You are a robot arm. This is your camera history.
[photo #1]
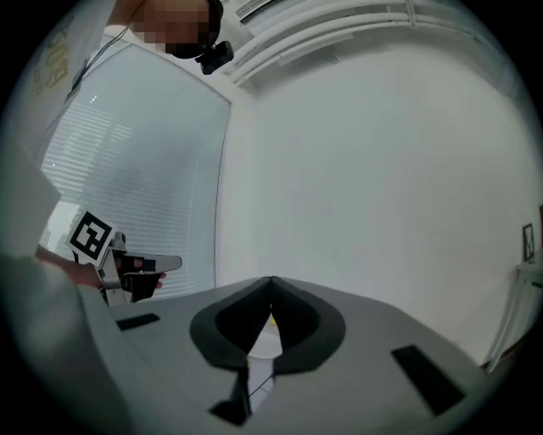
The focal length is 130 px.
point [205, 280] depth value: 637 millimeters.
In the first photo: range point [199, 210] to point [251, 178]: 497 millimeters.
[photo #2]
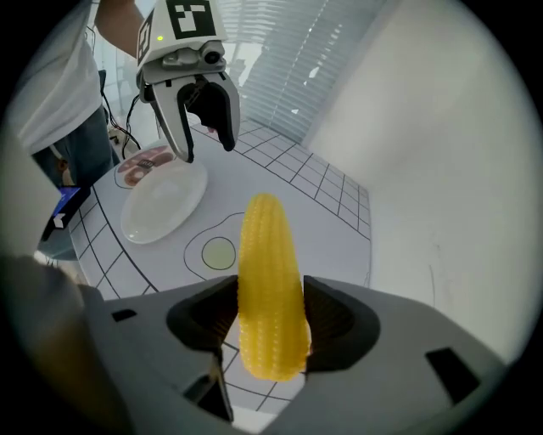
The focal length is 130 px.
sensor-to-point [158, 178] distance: 182 millimeters.
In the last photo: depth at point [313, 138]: 381 millimeters.
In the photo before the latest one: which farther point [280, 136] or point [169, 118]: Point [280, 136].
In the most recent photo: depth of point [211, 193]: 213 millimeters.
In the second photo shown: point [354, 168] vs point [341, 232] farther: Point [354, 168].
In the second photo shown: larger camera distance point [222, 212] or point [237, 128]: Point [222, 212].
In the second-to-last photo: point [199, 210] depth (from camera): 668 millimeters.
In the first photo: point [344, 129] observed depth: 621 millimeters.
